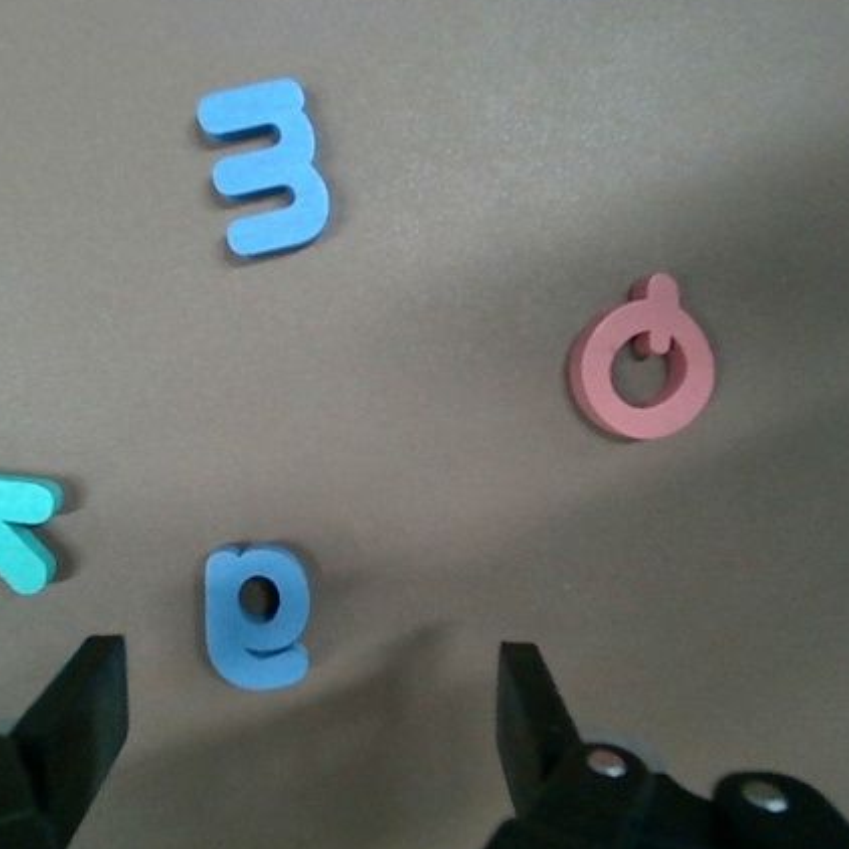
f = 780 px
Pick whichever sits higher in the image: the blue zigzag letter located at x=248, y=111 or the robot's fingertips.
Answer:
The blue zigzag letter located at x=248, y=111 is higher in the image.
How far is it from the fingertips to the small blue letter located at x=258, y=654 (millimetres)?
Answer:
roughly 22 millimetres
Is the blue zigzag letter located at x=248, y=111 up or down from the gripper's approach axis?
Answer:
Shift up.
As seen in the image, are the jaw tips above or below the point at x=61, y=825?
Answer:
The jaw tips appear above the point at x=61, y=825 in the image.
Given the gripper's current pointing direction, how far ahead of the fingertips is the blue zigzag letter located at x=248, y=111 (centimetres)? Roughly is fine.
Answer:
2 centimetres from the fingertips.
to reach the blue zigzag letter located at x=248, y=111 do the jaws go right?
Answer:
no
